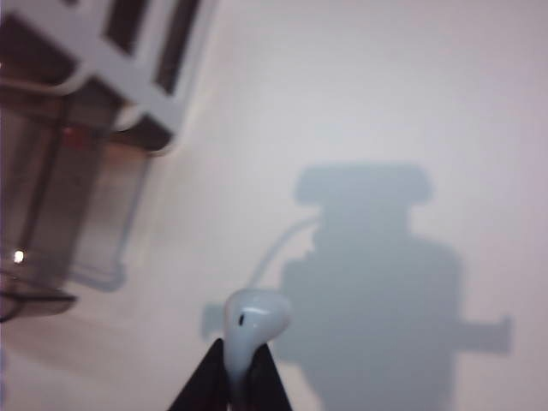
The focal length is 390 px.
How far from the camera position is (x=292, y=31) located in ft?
0.980

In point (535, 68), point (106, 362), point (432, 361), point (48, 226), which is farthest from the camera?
point (106, 362)

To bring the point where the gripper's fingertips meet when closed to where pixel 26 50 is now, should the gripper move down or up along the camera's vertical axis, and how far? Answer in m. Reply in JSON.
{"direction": "up", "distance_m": 0.107}

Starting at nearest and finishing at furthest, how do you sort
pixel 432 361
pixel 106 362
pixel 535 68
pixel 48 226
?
pixel 48 226 → pixel 432 361 → pixel 535 68 → pixel 106 362

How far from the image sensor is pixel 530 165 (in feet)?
0.803

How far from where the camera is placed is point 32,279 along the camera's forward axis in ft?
0.686

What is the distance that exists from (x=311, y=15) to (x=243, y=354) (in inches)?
10.87

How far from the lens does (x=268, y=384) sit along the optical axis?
0.081m

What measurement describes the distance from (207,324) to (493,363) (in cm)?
17.9

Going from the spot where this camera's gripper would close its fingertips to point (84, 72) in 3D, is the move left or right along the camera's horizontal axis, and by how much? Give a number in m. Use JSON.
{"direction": "left", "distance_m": 0.092}

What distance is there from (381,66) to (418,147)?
66 mm

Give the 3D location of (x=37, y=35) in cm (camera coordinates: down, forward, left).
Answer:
(-7.6, 17.5, 10.9)

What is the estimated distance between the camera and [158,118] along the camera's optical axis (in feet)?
0.890

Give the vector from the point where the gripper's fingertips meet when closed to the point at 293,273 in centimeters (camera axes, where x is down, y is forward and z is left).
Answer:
(1.0, 16.7, -1.9)

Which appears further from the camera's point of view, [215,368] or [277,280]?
[277,280]

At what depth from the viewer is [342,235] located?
26.1 cm

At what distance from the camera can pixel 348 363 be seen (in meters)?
0.244

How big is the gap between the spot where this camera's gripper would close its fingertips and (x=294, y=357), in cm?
16.8

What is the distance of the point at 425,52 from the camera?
0.274 meters

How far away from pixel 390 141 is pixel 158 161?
0.173 m

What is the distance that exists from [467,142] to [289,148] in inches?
4.64

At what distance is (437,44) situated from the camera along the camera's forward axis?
0.273m

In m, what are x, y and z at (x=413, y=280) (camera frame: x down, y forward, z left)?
(0.048, 0.246, -0.085)

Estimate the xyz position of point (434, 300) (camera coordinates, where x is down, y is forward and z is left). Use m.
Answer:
(0.059, 0.241, -0.096)

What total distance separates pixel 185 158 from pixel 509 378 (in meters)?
0.255

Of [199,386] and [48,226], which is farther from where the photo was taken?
[48,226]

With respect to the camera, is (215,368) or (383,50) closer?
(215,368)
